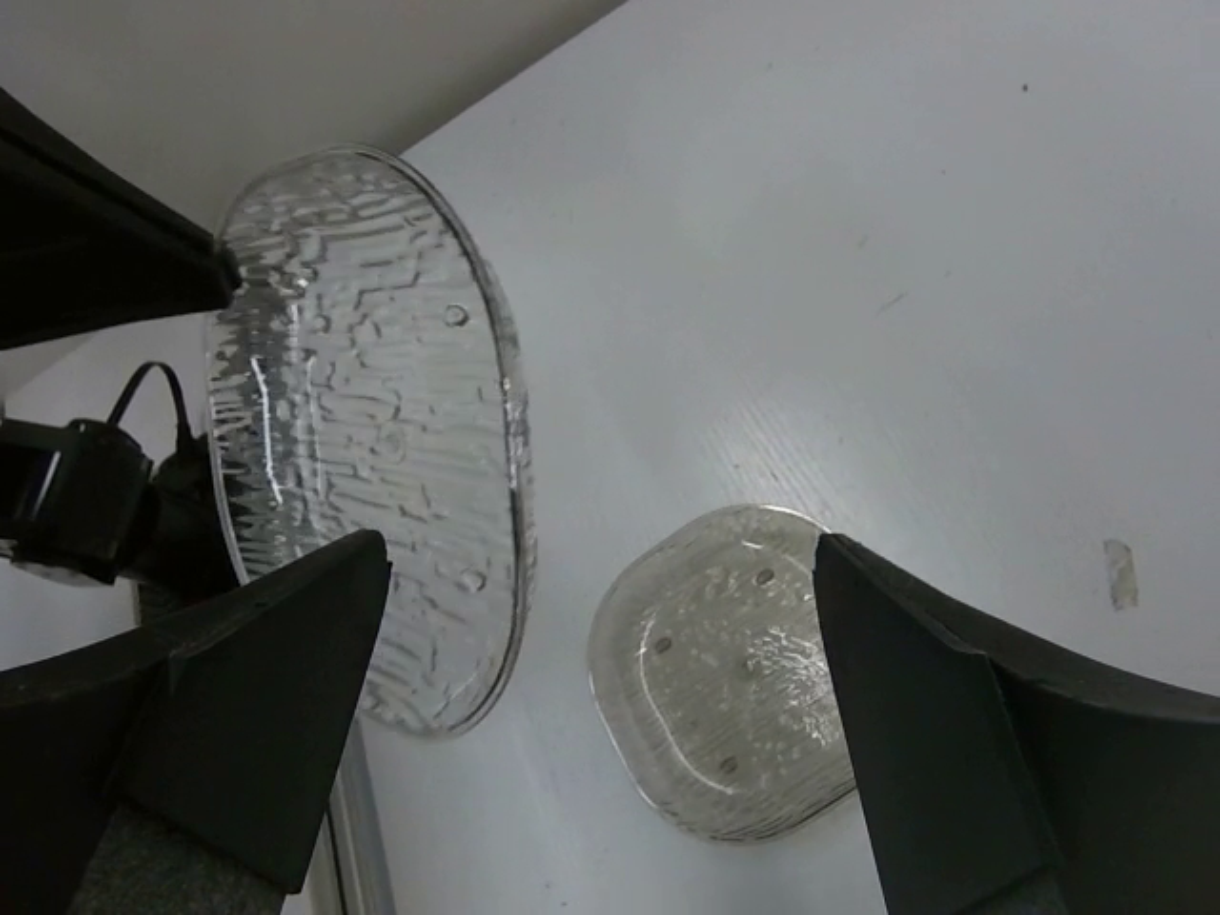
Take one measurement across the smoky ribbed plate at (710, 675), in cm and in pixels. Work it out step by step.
Actual span ≈ 15.2 cm
Edge pixels: (695, 521), (737, 841)
Apparent span = √((737 - 695)² + (841 - 521)²) = 323 px
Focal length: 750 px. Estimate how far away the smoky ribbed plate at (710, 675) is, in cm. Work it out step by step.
Distance from the camera = focal length · actual span / apparent span = 750 · 15.2 / 323 = 35.3 cm
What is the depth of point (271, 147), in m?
0.613
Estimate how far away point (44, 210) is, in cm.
19.4
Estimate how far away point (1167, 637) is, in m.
0.301
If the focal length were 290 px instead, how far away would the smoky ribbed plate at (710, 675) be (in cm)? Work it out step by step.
Distance from the camera = focal length · actual span / apparent span = 290 · 15.2 / 323 = 13.6 cm
